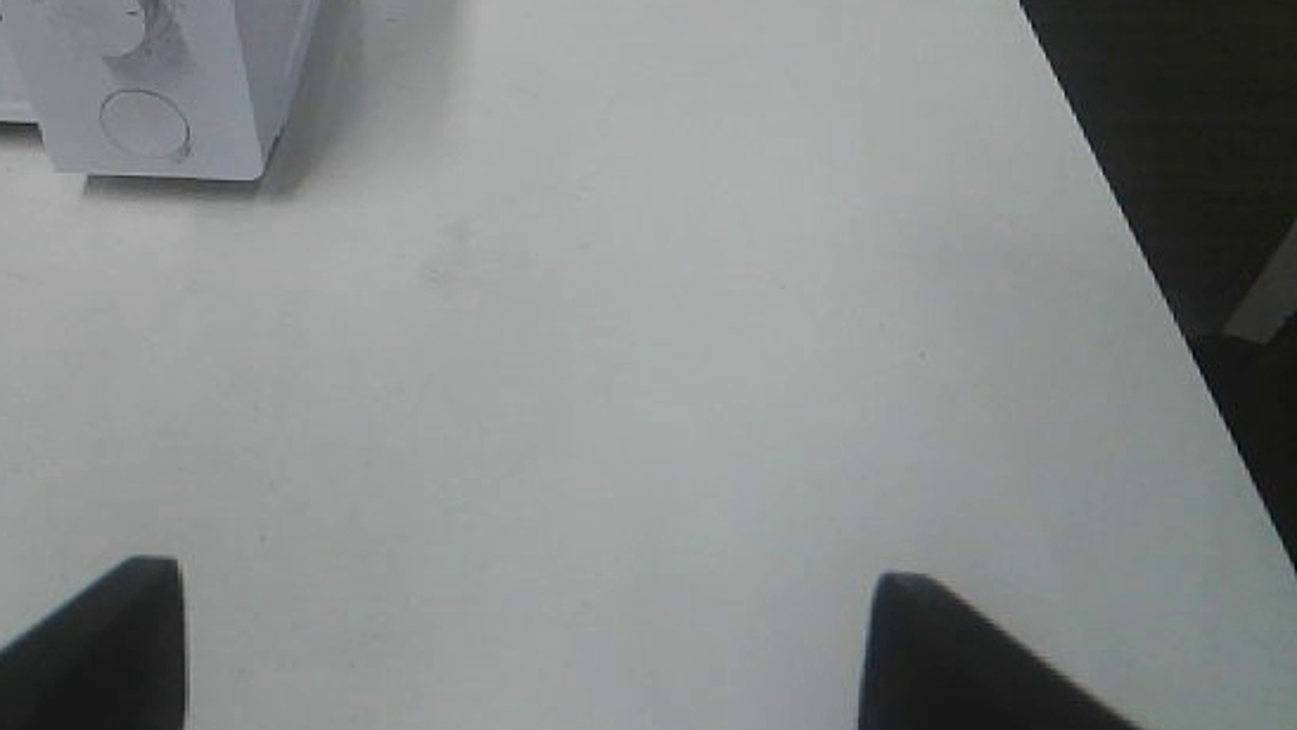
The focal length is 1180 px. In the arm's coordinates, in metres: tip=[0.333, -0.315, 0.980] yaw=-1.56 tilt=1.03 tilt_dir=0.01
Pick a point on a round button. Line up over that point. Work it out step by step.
Round button: at (145, 124)
Going straight down, the gripper lands: below the picture
Error right in the picture ~ -0.157 m
Error up in the picture ~ 0.335 m
Picture right, in the arm's axes = (cos(yaw), sin(yaw)) = (cos(-1.56), sin(-1.56)) = (0.011, -1.000)
Picture up, in the arm's axes = (-sin(yaw), cos(yaw)) = (1.000, 0.011)
Move = error right * picture right + error up * picture up = -0.157 * (0.011, -1.000) + 0.335 * (1.000, 0.011) = (0.333, 0.161) m
Goal = tip + move = (0.333, -0.315) + (0.333, 0.161) = (0.666, -0.154) m
Distance to move = sqrt(0.333**2 + 0.161**2) = 0.370 m
Lined up before the move (within 0.02 m)? 0.370 >= 0.02, so no
